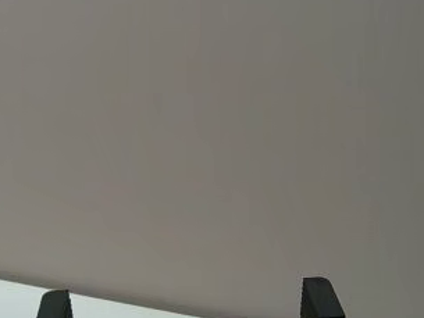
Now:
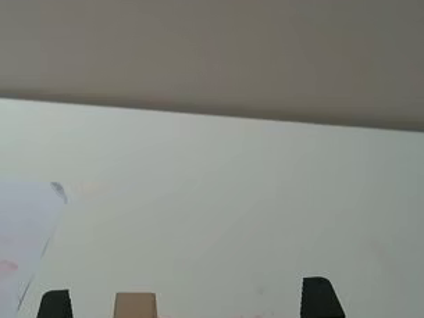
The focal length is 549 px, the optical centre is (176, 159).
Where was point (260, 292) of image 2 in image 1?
out of view
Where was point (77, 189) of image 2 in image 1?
out of view
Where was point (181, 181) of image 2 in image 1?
out of view
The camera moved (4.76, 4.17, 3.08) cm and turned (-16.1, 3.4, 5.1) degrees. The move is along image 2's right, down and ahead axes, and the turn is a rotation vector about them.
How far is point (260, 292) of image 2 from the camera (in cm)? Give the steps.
In image 1: out of view, so can't triangulate
Depth ~ 31.3 cm
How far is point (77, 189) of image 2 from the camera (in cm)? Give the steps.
In image 1: out of view, so can't triangulate
Depth ~ 35.9 cm
